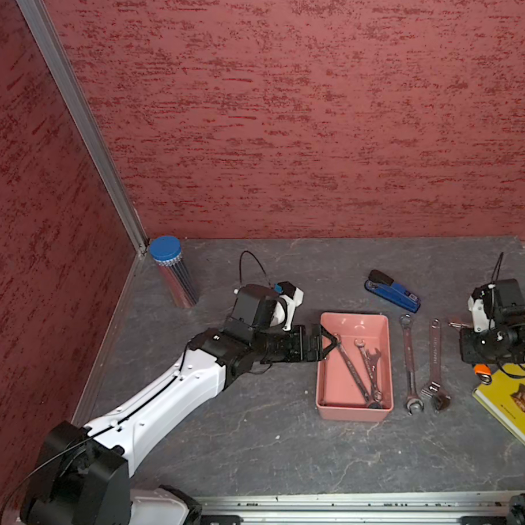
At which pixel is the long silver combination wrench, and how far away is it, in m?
(411, 397), 0.950 m
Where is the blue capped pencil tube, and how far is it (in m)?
(167, 251), 0.935 m
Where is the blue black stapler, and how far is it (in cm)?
(378, 283), 110.7 cm
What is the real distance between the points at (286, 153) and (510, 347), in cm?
68.7
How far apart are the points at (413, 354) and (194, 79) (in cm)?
79.1
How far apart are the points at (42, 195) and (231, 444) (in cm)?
63.4
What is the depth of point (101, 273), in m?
1.065
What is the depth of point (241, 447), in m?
0.861
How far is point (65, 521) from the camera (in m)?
0.422
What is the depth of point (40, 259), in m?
0.829
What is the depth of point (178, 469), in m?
0.835
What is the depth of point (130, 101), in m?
0.937
